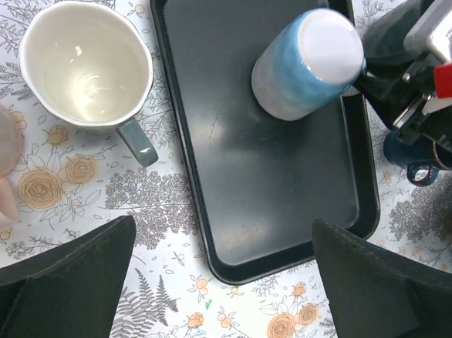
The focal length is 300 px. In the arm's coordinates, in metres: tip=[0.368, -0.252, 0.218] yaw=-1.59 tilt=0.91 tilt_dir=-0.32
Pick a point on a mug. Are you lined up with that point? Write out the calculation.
Mug: pixel (86, 61)
Spot straight below the gripper: (162, 200)
Offset right in the picture ≈ -0.073 m
Offset up in the picture ≈ 0.127 m
Picture right, in the arm's axes = (cos(yaw), sin(yaw)) = (cos(-1.59), sin(-1.59)) = (-0.019, -1.000)
Picture up, in the arm's axes = (-sin(yaw), cos(yaw)) = (1.000, -0.019)
Move = offset right · picture right + offset up · picture up = -0.073 · (-0.019, -1.000) + 0.127 · (1.000, -0.019) = (0.128, 0.071) m
Goal = tip + move = (0.368, -0.252) + (0.128, 0.071) = (0.496, -0.181) m
Length of the move = √(0.128² + 0.071²) = 0.146 m
Lined up (within 0.02 m)? 0.146 ≥ 0.02, so no
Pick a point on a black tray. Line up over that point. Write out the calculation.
Black tray: pixel (266, 175)
Spot straight below the gripper: (162, 200)
Offset right in the picture ≈ 0.123 m
Offset up in the picture ≈ 0.028 m
Picture right, in the arm's axes = (cos(yaw), sin(yaw)) = (cos(-1.59), sin(-1.59)) = (-0.019, -1.000)
Picture up, in the arm's axes = (-sin(yaw), cos(yaw)) = (1.000, -0.019)
Move = offset right · picture right + offset up · picture up = 0.123 · (-0.019, -1.000) + 0.028 · (1.000, -0.019) = (0.026, -0.124) m
Goal = tip + move = (0.368, -0.252) + (0.026, -0.124) = (0.394, -0.376) m
Length of the move = √(0.026² + (-0.124)²) = 0.127 m
Lined up to begin with (within 0.02 m)? 0.127 ≥ 0.02, so no
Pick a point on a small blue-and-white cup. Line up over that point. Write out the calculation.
Small blue-and-white cup: pixel (314, 61)
Spot straight below the gripper: (162, 200)
Offset right in the picture ≈ 0.119 m
Offset up in the picture ≈ 0.129 m
Picture right, in the arm's axes = (cos(yaw), sin(yaw)) = (cos(-1.59), sin(-1.59)) = (-0.019, -1.000)
Picture up, in the arm's axes = (-sin(yaw), cos(yaw)) = (1.000, -0.019)
Move = offset right · picture right + offset up · picture up = 0.119 · (-0.019, -1.000) + 0.129 · (1.000, -0.019) = (0.127, -0.121) m
Goal = tip + move = (0.368, -0.252) + (0.127, -0.121) = (0.495, -0.373) m
Length of the move = √(0.127² + (-0.121)²) = 0.175 m
Lined up to begin with (within 0.02 m)? 0.175 ≥ 0.02, so no
